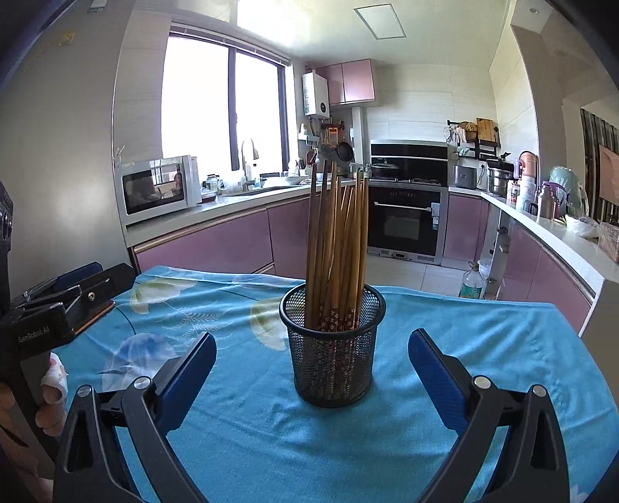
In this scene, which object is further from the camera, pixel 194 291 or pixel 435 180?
pixel 435 180

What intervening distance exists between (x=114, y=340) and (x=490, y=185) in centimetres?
234.1

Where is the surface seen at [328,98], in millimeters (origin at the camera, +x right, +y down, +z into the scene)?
(213, -2016, 2310)

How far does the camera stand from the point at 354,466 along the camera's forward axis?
0.453ft

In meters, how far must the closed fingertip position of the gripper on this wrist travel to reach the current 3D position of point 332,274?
0.105

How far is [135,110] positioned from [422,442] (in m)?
1.682

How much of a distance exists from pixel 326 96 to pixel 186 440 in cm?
304.0

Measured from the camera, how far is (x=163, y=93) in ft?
3.326

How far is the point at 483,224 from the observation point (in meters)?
1.761

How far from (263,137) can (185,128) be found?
0.925m

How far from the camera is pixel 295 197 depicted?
142.9 cm

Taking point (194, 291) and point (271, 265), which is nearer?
point (194, 291)

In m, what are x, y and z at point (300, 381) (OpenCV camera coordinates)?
(-0.010, 0.109, 0.210)

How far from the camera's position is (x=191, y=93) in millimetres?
1215

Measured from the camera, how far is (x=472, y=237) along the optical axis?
1.877 meters

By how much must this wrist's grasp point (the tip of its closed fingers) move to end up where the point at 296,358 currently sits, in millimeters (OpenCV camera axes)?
(-13, 44, 70)

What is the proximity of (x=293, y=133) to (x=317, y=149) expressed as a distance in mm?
333

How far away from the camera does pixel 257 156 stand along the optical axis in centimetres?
145.6

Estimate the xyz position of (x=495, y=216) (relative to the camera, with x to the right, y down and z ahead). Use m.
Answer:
(1.373, -0.378, 1.343)

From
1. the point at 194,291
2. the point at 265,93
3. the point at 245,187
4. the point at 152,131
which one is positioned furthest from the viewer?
the point at 265,93

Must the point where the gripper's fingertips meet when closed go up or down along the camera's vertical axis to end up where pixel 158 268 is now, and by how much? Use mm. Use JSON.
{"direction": "up", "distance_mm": 35}

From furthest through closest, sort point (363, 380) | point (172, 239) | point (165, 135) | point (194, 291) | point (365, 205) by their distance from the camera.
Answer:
point (165, 135) → point (172, 239) → point (194, 291) → point (365, 205) → point (363, 380)

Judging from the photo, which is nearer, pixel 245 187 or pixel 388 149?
pixel 245 187

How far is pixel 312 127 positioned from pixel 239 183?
4.334 ft

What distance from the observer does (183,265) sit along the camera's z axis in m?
0.832

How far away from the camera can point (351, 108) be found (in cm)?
245.4

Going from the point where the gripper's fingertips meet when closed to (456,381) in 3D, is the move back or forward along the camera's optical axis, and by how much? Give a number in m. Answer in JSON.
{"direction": "back", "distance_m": 0.062}
